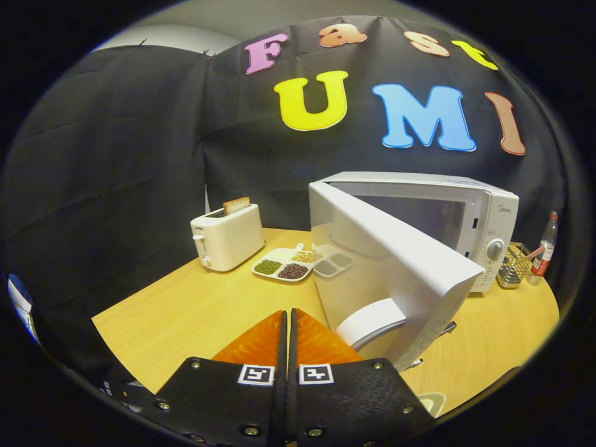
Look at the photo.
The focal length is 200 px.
The tray at pixel (287, 264) — depth in centimeters? Reply in plain English.

The tray at pixel (287, 264) appears at a camera distance of 53.3 centimetres.

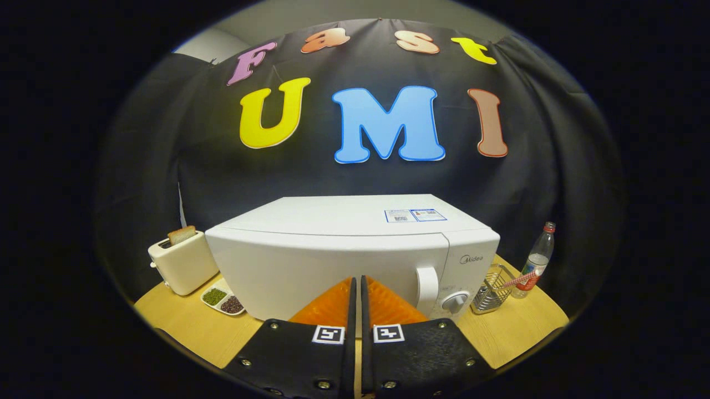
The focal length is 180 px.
The dial at pixel (455, 302) — depth in centimeters? Reply in plain English.

The dial at pixel (455, 302) appears at a camera distance of 17.9 centimetres.

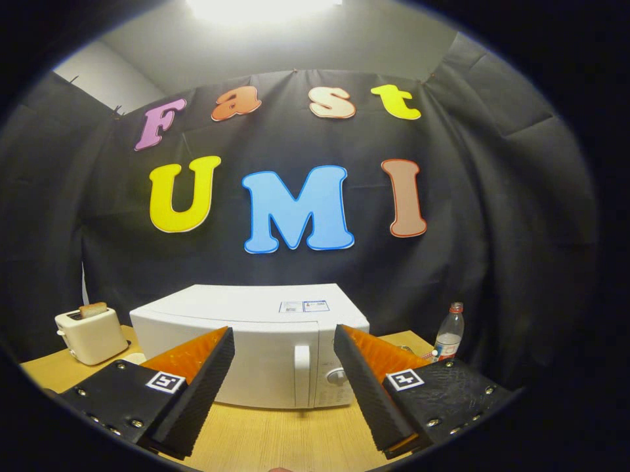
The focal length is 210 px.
The knob at pixel (336, 376) — depth in centimeters? Reply in plain English.

The knob at pixel (336, 376) appears at a camera distance of 25.3 centimetres.

